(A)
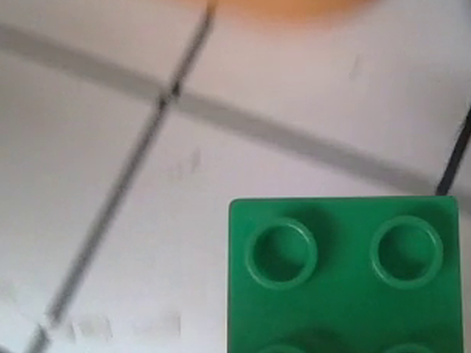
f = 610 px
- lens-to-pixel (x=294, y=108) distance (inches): 7.9
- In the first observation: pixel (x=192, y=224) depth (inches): 7.9
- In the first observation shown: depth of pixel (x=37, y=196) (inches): 8.7
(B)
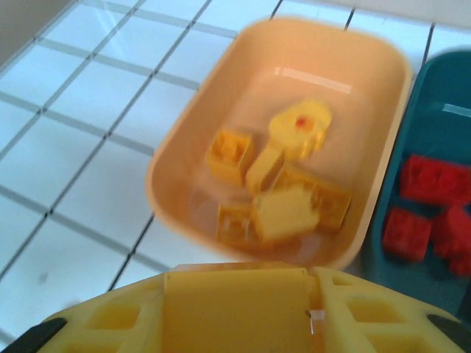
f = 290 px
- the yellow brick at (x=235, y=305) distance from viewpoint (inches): 3.0
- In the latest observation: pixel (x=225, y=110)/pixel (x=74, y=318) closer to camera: pixel (x=74, y=318)
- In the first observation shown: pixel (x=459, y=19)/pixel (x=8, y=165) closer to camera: pixel (x=459, y=19)
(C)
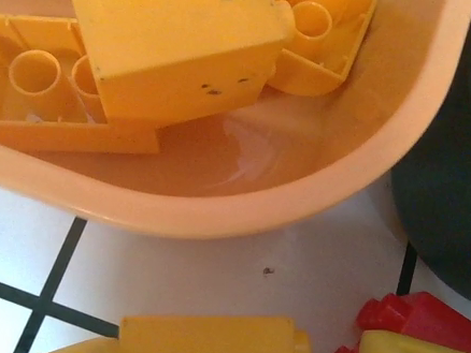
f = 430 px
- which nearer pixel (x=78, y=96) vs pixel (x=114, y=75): pixel (x=114, y=75)
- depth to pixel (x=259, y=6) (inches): 3.4
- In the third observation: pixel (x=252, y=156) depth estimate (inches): 5.2
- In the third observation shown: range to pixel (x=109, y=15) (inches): 3.1
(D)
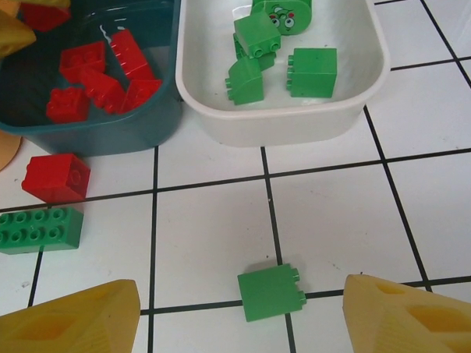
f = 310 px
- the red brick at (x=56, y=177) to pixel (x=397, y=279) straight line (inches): 10.9
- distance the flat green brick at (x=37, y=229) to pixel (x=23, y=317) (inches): 8.2
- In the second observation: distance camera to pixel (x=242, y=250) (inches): 9.5
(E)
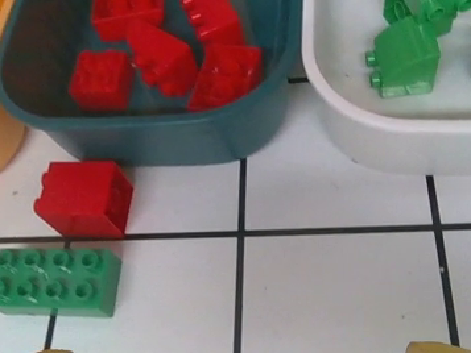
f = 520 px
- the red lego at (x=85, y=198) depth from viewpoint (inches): 10.6
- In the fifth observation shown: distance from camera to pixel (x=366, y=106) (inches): 11.8
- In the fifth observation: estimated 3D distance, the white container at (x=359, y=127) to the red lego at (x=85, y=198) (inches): 5.6
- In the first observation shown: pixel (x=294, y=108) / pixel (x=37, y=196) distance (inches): 3.7
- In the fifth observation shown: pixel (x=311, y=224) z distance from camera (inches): 10.8
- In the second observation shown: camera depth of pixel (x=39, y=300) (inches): 9.7
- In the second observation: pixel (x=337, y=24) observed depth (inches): 14.9
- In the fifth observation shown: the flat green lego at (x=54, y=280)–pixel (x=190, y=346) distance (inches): 3.0
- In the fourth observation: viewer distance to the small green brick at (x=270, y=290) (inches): 8.3
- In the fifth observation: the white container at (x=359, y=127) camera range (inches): 9.2
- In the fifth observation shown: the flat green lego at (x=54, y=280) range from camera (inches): 10.1
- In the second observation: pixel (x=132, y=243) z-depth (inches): 10.4
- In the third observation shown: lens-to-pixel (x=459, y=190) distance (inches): 3.6
